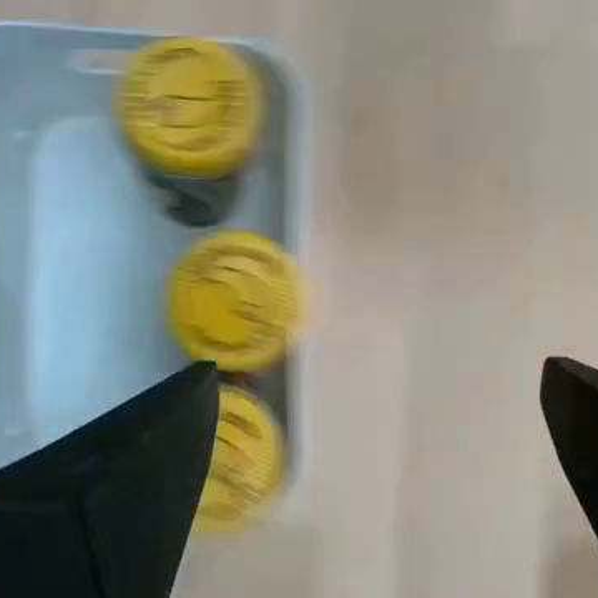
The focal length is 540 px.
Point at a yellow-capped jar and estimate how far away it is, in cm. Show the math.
Position in the image: (233, 284)
Endpoints: (235, 231), (235, 371)
Size in pixels = 371 - 231 = 140 px
Actual size ≈ 4.7 cm
Distance from the camera = focal length × actual size / size in pixels = 540 × 4.7 / 140 = 18.1 cm
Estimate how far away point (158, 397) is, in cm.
8.7
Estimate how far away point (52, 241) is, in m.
0.276
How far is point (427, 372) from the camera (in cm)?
31.2
